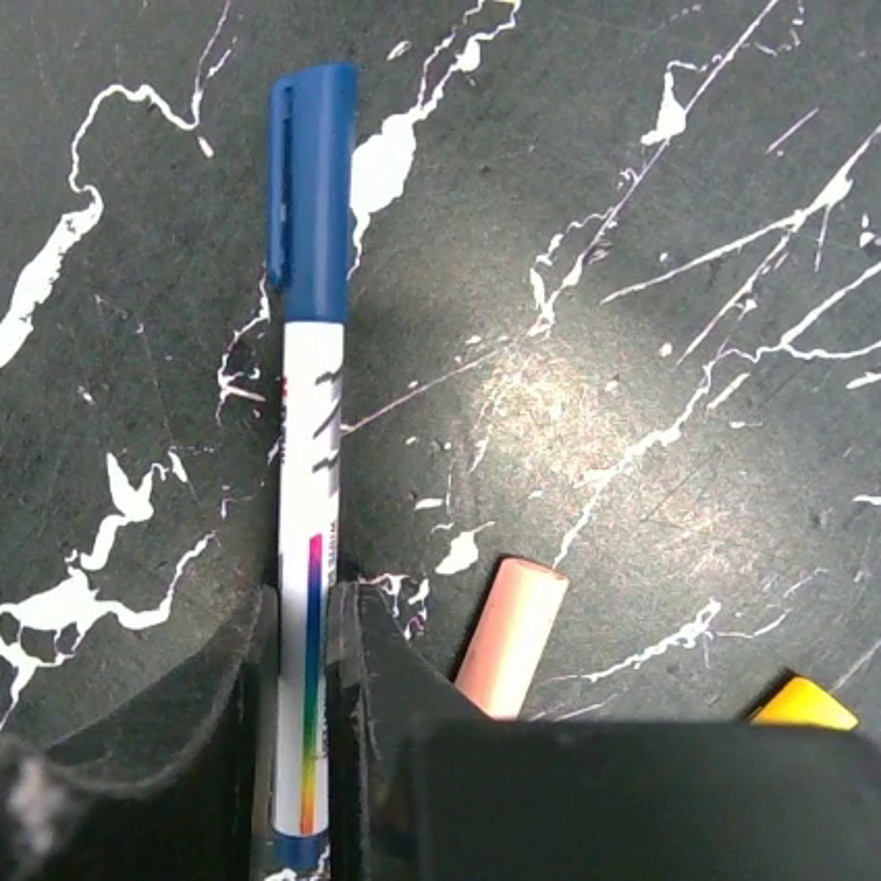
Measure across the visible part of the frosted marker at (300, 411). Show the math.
Actual span ≈ 13.9 cm
Endpoints: (283, 862), (314, 67)
Span in the image = sqrt((314 - 283)^2 + (862 - 67)^2) = 796 px
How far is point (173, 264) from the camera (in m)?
0.145
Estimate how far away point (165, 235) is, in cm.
14.4
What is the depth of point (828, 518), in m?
0.145
